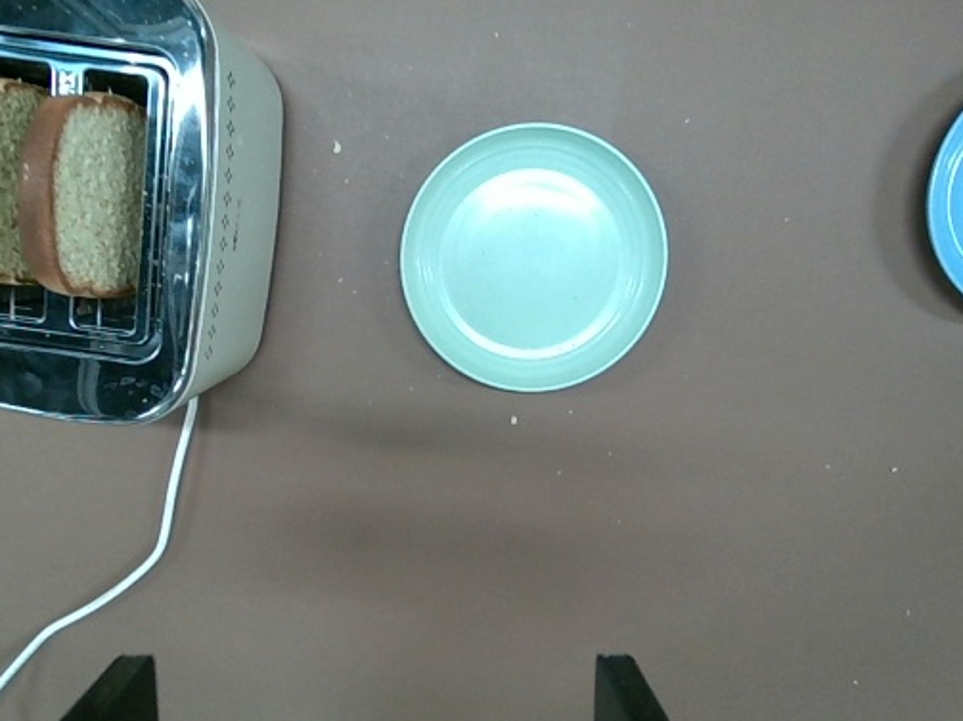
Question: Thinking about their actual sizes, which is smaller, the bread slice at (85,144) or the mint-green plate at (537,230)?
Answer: the bread slice

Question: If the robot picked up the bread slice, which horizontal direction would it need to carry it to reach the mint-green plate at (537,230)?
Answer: right

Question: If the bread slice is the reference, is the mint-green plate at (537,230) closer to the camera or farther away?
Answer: farther

